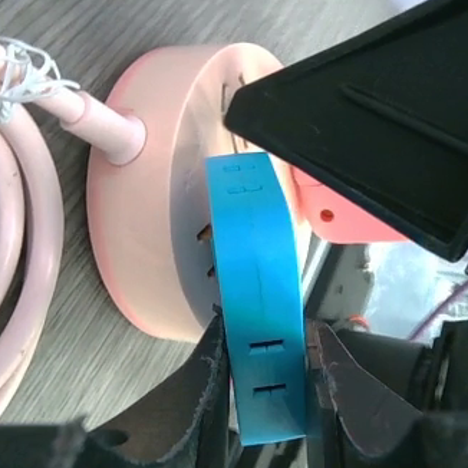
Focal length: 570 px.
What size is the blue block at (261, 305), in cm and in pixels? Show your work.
Real span ≈ 6.7 cm
Opposite edges: (243, 153), (278, 439)
Span in pixels = √((278 - 243)² + (439 - 153)²) = 288 px
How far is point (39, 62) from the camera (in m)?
0.141
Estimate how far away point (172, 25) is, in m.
0.189
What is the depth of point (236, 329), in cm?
11.8
